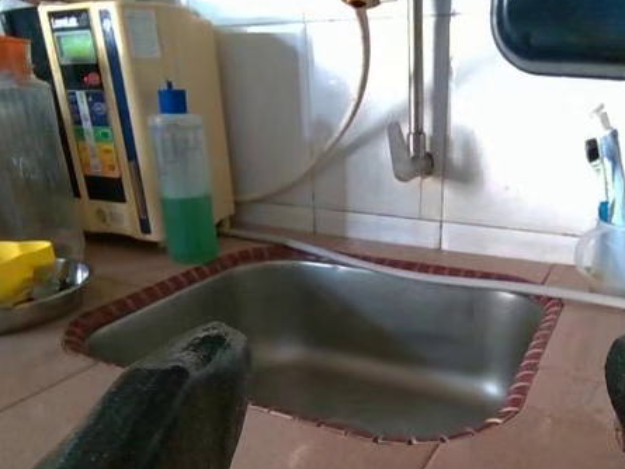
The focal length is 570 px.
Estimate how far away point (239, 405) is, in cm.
9.4
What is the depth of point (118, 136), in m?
0.658
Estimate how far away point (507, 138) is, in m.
0.655
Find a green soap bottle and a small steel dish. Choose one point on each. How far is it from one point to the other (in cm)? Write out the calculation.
Green soap bottle: at (177, 129), depth ≈ 62.0 cm
Small steel dish: at (52, 301), depth ≈ 50.5 cm
Difference across the image ≈ 20.2 cm
Depth difference = 62.0 - 50.5 = 11.5 cm
Total distance = sqrt(difference across the image^2 + depth difference^2) = sqrt(20.2^2 + 11.5^2) = 23.2 cm
